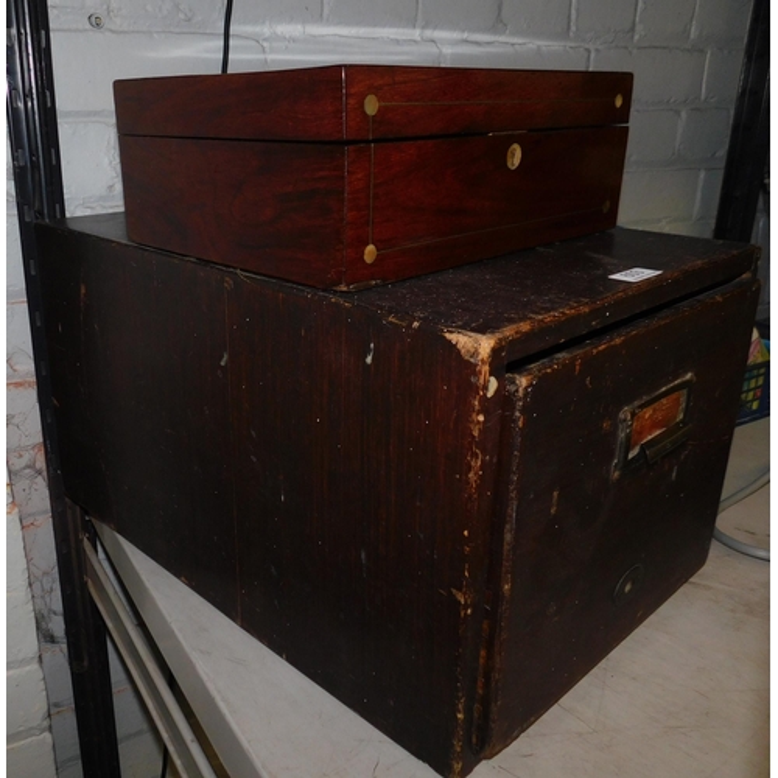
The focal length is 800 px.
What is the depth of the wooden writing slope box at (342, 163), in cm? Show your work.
Edge pixels: (120, 176), (621, 176)
True span ≈ 37.7 cm
Span in the image = 621 − 120 = 501 px
Depth = focal length × true span ÷ span in the image = 800 × 37.7 ÷ 501 = 60.2 cm
